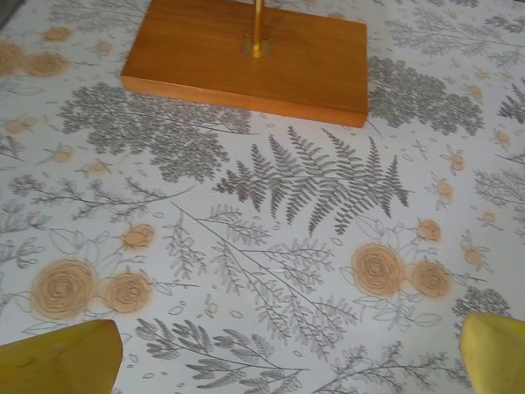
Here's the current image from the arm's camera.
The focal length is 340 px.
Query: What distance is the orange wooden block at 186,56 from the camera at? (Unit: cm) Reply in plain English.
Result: The camera is 29.7 cm from the orange wooden block.
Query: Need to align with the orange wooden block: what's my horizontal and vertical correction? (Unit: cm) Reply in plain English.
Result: About 8.8 cm to the left and 6.2 cm up.
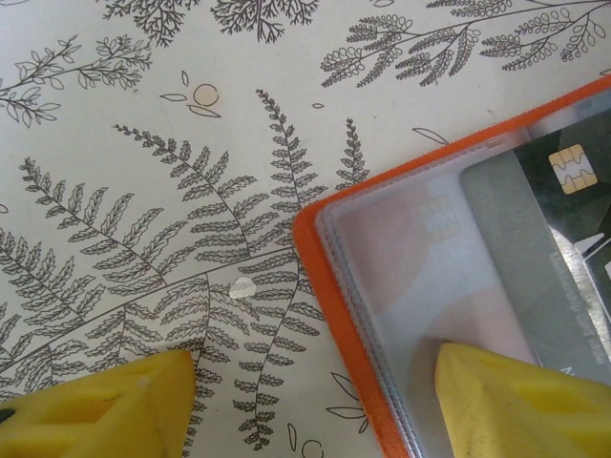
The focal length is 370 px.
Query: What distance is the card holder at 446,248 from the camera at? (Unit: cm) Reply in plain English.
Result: The camera is 9.8 cm from the card holder at 446,248.
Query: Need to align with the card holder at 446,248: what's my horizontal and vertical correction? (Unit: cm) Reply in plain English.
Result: About 3.5 cm to the right and 2.4 cm up.
